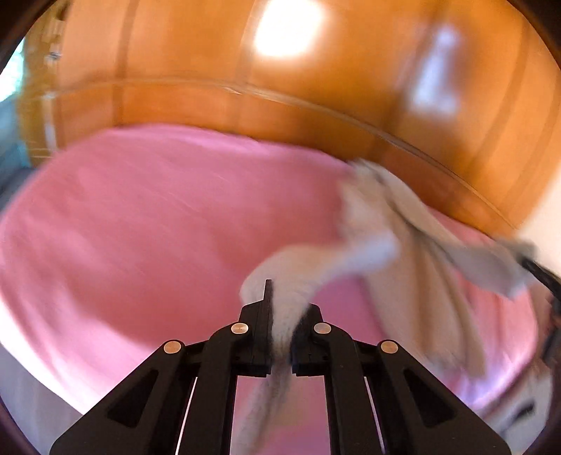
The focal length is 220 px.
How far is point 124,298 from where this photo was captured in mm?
191

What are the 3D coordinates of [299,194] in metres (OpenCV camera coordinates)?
(0.035, -0.073, 0.409)

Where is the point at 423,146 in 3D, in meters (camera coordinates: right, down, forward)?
(0.411, -0.248, 0.486)

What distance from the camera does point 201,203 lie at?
32.6cm

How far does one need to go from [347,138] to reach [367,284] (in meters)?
0.407

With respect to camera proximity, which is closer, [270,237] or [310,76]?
[270,237]

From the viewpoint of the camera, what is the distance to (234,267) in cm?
26.6

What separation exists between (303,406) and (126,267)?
0.261 meters

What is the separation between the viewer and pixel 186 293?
0.223 m

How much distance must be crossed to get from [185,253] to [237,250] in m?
0.070

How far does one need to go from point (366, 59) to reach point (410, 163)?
0.324 meters

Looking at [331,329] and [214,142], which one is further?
[214,142]

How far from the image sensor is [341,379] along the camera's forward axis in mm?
50

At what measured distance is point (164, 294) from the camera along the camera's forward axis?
21.3 cm

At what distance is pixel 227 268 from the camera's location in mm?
261

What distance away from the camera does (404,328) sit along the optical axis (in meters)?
0.230

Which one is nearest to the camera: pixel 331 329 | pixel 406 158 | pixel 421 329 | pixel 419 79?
pixel 331 329

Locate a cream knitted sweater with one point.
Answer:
(403, 252)

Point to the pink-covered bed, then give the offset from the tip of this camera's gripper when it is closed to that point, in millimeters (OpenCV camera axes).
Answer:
(140,228), offset (-200, -41, 131)
